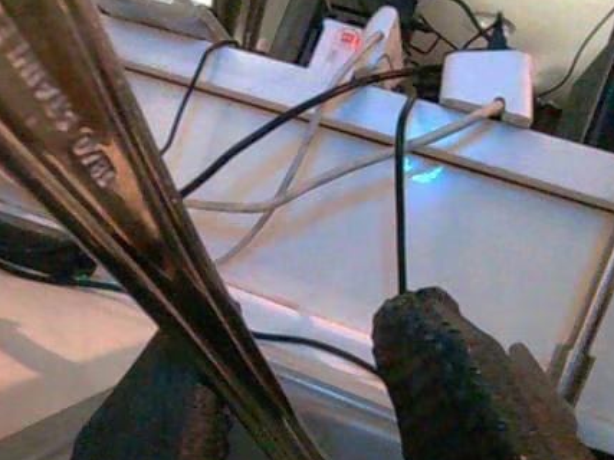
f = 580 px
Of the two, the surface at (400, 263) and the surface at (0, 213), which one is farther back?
the surface at (0, 213)
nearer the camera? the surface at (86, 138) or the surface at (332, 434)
the surface at (86, 138)
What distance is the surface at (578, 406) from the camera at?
18.8 in
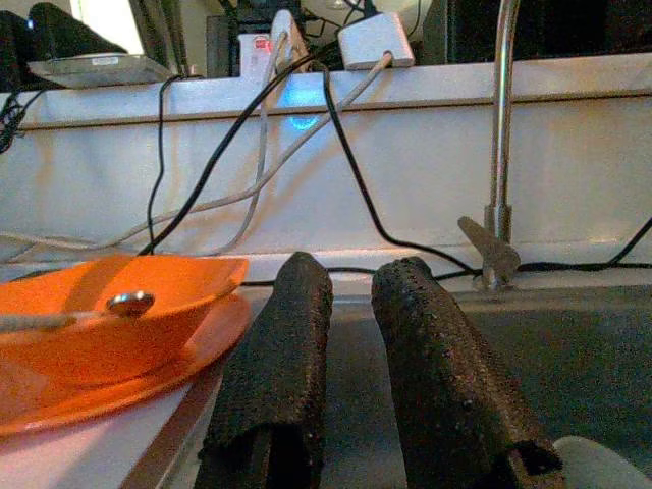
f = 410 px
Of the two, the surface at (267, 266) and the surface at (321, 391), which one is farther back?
the surface at (267, 266)
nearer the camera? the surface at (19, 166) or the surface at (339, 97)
the surface at (339, 97)
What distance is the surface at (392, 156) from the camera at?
18.0 in
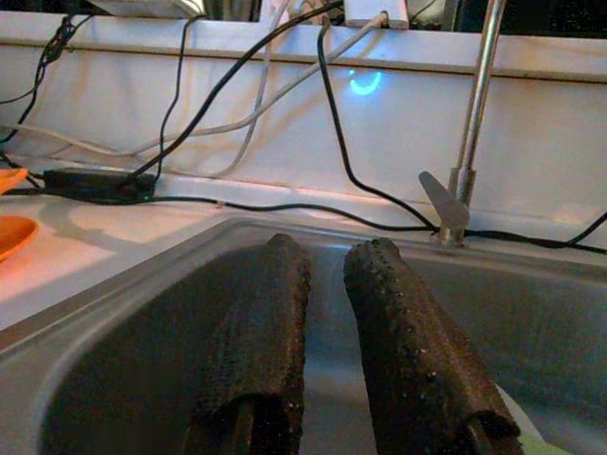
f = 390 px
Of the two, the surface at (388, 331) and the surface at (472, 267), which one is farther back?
the surface at (472, 267)
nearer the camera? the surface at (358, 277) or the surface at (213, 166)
the surface at (358, 277)
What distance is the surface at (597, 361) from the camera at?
14.7 in
